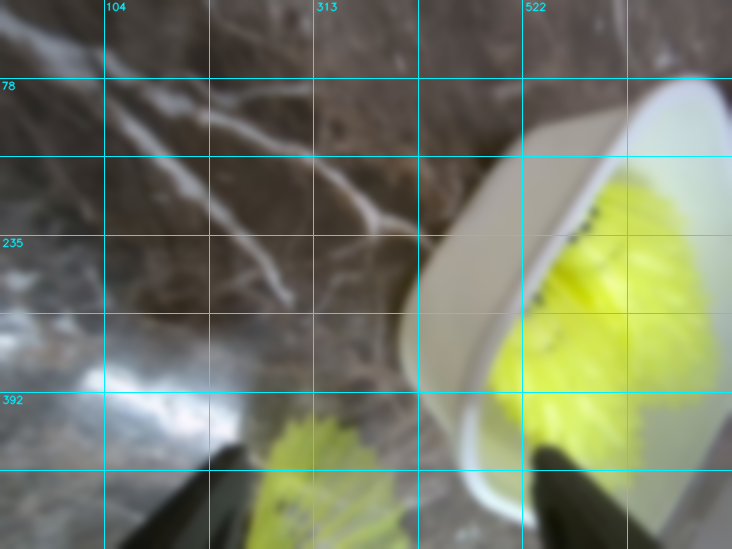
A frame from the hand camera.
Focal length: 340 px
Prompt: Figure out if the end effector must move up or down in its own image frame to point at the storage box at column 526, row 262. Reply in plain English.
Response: In image space, the end effector points at the storage box at column 526, row 262 after moving up.

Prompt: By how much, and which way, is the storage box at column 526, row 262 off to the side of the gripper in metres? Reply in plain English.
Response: The TCP must translate sideways to align with the storage box at column 526, row 262, by 0.041 meters to the right.

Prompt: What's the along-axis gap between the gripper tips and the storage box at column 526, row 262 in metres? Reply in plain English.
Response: The storage box at column 526, row 262 lies ahead of the gripper tips, along the gripper axis, by 0.028 meters.

